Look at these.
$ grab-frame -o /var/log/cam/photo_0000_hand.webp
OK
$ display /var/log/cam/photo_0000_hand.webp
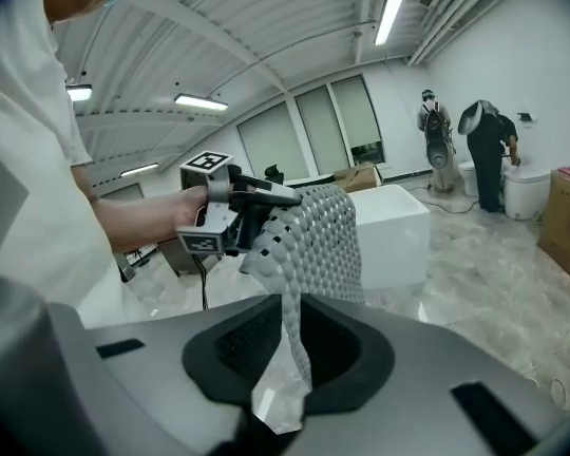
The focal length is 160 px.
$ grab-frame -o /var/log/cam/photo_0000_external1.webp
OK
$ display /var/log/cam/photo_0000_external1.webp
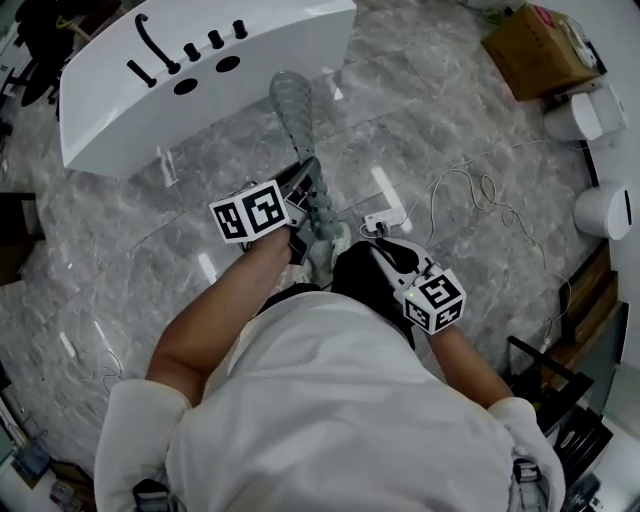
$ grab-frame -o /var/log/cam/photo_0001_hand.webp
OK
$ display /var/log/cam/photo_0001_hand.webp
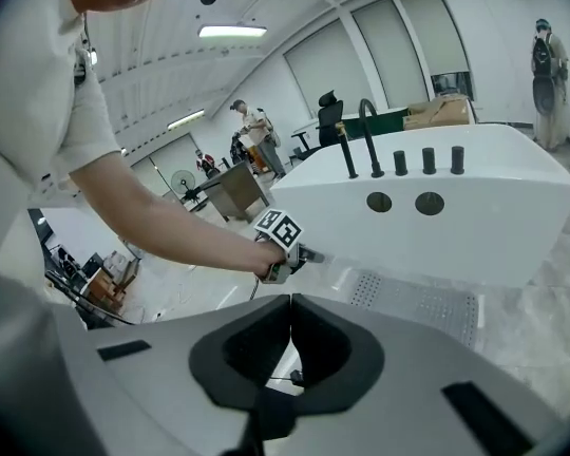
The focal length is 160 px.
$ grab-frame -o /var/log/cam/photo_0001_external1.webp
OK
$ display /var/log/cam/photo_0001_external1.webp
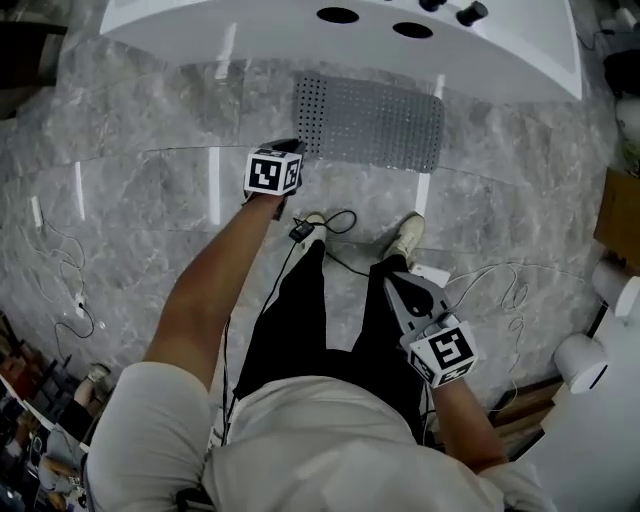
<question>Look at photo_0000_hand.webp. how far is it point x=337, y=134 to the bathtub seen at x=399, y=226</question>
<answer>10.7 feet</answer>
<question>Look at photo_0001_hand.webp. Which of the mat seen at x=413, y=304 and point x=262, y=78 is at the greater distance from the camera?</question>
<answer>point x=262, y=78</answer>
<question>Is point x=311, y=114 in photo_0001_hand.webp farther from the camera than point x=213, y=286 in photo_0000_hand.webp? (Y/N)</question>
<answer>Y</answer>
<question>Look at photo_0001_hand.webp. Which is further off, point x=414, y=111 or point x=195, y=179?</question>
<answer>point x=195, y=179</answer>
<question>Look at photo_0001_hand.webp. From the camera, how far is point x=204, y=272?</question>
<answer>5.5 feet</answer>
